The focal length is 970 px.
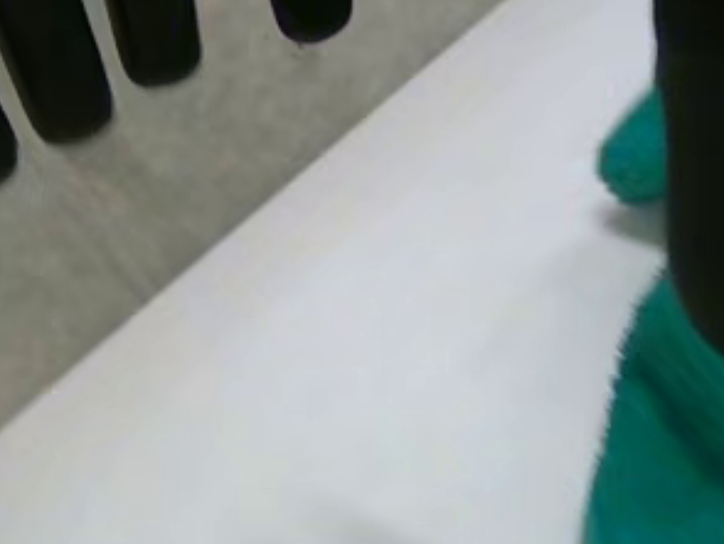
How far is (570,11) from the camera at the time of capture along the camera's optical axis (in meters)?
0.707

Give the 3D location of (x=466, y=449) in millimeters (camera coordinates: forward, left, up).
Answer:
(341, -36, -62)

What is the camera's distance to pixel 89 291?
679 mm

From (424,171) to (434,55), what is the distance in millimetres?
260

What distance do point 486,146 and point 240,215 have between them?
0.235m

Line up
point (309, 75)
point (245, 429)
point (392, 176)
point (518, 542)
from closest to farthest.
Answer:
point (518, 542) < point (245, 429) < point (392, 176) < point (309, 75)

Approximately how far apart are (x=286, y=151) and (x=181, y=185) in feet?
0.304

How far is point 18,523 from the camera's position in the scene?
0.499 metres

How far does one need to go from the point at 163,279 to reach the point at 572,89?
1.054 ft

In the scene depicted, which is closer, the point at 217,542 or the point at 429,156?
the point at 217,542

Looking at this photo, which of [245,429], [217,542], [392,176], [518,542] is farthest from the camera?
[392,176]

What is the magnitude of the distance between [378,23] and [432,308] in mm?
414

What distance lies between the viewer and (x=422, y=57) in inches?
32.20

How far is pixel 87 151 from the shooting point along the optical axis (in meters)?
0.673

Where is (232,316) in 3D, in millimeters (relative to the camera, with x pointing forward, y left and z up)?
(578, 78, -27)

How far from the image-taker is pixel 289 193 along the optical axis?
72.9cm

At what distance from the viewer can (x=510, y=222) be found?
18.45 inches

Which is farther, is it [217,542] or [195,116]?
[195,116]

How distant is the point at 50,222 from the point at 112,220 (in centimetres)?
4.5

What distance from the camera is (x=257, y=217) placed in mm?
726

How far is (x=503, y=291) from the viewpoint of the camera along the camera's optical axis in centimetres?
41.9

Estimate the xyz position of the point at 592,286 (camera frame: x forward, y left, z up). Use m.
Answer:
(0.384, -0.089, -0.006)
